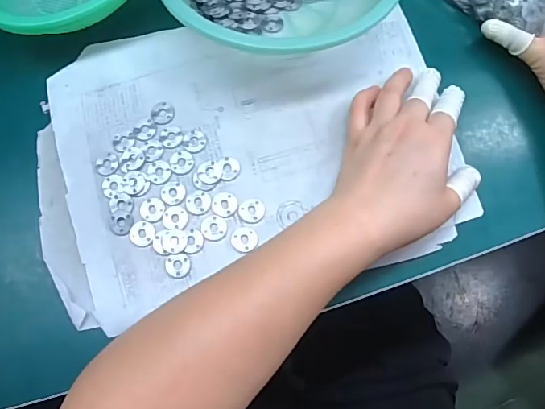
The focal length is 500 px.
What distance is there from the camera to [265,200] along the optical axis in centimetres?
34.3

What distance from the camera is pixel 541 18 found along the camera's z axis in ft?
1.154

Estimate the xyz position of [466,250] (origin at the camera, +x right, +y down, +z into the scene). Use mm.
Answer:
(142, 34, 347)

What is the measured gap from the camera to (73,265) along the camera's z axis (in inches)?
12.69

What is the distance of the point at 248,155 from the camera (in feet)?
1.151

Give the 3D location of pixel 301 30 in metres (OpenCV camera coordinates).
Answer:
(0.019, -0.136, 0.375)

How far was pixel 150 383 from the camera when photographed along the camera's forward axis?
0.825 feet

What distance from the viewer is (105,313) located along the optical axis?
1.039 feet

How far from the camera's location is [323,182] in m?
0.350

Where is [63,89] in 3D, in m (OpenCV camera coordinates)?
(-0.162, -0.086, 0.348)

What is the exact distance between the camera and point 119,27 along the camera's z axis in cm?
36.5

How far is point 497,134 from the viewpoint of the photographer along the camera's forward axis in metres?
0.377
